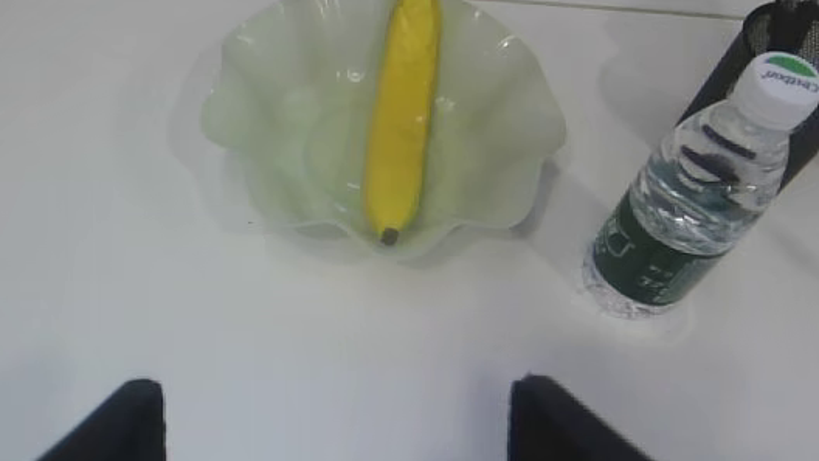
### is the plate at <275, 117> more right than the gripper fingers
no

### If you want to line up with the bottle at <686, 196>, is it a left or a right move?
right

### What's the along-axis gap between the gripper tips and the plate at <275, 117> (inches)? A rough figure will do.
approx. 16 in

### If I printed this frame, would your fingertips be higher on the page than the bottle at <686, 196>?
no

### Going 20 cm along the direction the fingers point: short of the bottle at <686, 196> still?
yes

